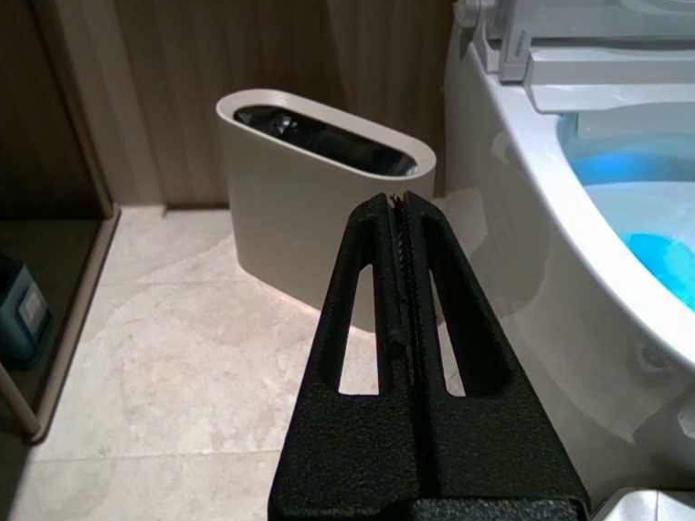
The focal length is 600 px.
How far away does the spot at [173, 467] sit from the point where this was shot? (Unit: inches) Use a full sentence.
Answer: The spot at [173, 467] appears at a camera distance of 31.4 inches.
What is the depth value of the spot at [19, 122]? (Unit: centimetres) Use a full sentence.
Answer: The camera sees the spot at [19, 122] at a depth of 100.0 centimetres.
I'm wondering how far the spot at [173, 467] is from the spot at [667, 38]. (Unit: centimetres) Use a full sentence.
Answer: The spot at [667, 38] and the spot at [173, 467] are 80.0 centimetres apart.
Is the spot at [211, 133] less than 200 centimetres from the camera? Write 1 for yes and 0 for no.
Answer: 1
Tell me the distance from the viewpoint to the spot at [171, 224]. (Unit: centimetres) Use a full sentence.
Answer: The distance between the lens and the spot at [171, 224] is 113.1 centimetres.
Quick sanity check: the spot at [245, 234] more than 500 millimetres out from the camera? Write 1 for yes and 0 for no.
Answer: 1
